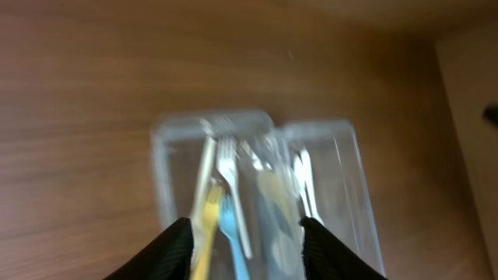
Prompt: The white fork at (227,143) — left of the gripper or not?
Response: yes

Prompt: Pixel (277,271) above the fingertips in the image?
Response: no

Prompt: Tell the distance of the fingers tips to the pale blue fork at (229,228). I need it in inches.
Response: around 10.5 inches

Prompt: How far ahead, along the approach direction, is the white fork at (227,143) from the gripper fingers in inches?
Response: around 10.2 inches

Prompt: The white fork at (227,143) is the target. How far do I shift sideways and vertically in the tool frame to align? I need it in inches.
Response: left: 1.3 inches, down: 3.7 inches

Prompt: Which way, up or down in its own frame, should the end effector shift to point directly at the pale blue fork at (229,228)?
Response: down

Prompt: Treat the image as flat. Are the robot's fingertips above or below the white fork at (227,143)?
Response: below

